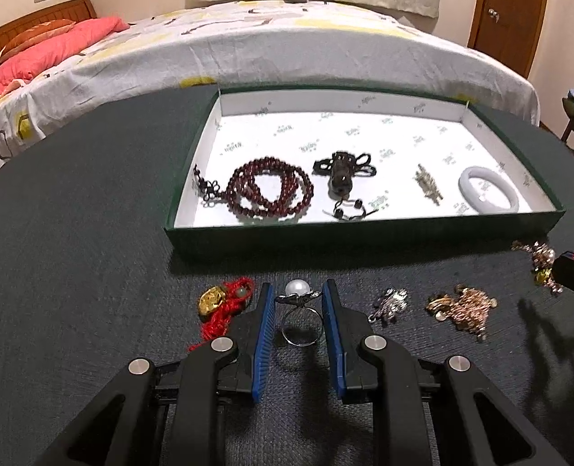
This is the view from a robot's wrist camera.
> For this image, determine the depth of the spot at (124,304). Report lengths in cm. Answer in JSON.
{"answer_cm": 15.2}
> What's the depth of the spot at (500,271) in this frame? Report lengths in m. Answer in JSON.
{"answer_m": 0.162}
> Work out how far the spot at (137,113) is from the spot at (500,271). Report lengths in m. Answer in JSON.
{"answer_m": 0.490}
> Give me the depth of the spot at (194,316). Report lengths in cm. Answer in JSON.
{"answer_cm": 15.0}
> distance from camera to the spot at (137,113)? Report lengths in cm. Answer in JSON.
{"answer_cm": 35.7}
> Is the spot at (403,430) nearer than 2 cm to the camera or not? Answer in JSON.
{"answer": false}
